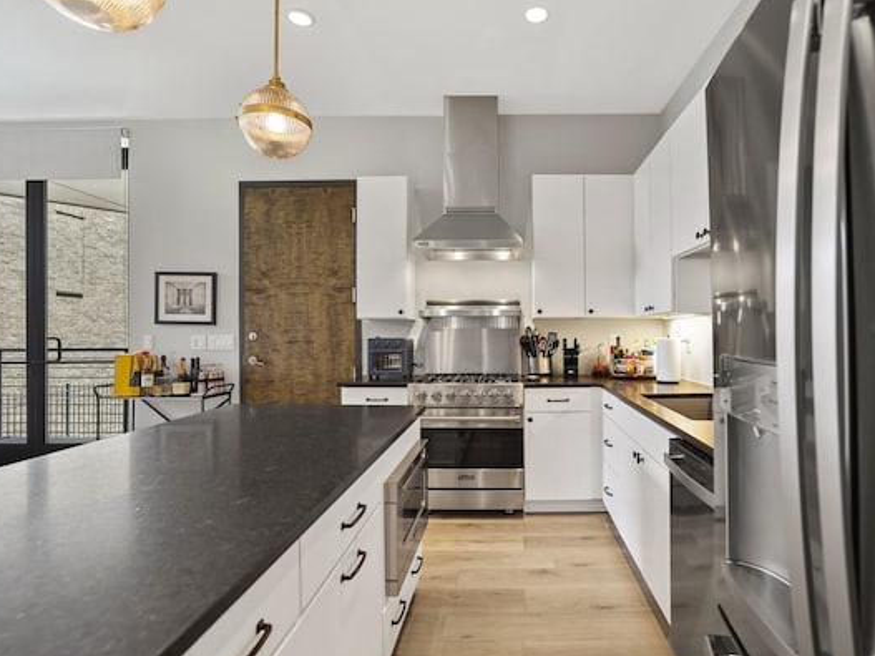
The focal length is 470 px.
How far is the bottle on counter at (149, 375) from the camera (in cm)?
348.3
